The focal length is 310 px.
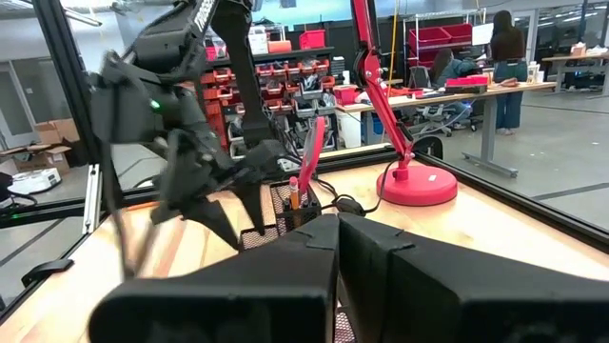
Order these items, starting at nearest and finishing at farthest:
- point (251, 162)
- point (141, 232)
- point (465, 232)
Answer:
point (251, 162), point (465, 232), point (141, 232)

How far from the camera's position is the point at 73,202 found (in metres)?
0.665

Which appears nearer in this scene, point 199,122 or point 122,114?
point 122,114

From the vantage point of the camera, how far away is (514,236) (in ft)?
1.344

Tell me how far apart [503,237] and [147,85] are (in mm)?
474

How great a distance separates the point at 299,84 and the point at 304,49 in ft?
0.843

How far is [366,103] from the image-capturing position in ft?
7.771

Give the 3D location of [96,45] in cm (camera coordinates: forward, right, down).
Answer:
(385.9, -266.0, -160.7)

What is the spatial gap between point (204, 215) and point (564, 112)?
17.717ft

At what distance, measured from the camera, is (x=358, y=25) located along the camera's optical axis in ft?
1.270

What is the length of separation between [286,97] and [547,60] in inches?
166.80

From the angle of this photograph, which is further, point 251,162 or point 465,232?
point 465,232

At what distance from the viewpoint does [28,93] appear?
3.726 m

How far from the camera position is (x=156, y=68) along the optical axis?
0.345 meters

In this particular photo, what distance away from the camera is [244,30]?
573 millimetres

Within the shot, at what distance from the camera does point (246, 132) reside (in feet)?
2.237

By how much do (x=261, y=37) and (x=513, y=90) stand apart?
6.249 feet

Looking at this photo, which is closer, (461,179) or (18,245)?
(461,179)

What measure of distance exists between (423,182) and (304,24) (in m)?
3.485

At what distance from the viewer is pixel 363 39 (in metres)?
0.393

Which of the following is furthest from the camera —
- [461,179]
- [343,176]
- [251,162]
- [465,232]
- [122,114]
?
[343,176]

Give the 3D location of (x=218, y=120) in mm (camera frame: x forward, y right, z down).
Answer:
(2375, -678, -398)

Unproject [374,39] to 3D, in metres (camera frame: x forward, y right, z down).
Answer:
(0.396, 0.089, -0.171)
